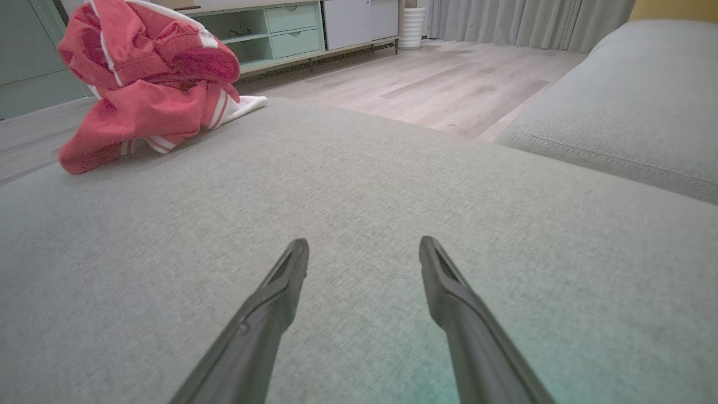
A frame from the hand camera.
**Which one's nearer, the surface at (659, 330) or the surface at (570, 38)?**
The surface at (659, 330).

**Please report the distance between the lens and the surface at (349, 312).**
13.1 centimetres.

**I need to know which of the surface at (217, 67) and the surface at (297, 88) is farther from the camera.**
The surface at (297, 88).

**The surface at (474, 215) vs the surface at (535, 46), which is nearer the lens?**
The surface at (474, 215).

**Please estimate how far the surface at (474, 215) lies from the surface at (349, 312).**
10.4 centimetres.

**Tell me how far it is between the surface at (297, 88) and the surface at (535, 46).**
257.6 centimetres.

